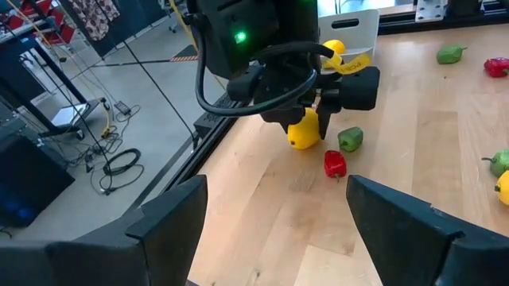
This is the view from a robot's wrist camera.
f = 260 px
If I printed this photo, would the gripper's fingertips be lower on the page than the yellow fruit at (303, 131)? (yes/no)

Yes.

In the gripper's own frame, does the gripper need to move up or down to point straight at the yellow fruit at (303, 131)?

It's down.

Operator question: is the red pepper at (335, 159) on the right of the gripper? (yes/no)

yes

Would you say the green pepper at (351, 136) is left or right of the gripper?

Right, as far as I can tell.

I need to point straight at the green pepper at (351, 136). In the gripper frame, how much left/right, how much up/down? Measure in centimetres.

It's 11.9 centimetres to the right and 5.3 centimetres down.

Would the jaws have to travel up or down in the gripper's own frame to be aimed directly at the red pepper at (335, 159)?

In the end effector's frame, the vertical direction toward the red pepper at (335, 159) is down.

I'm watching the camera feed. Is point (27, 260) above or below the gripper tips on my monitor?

In the 2D image, point (27, 260) is below the gripper tips.

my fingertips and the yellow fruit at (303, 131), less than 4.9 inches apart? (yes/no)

no

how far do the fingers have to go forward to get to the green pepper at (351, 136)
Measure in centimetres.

About 24.3 centimetres along the axis.

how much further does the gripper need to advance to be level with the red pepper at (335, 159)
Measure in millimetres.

211 millimetres ahead.

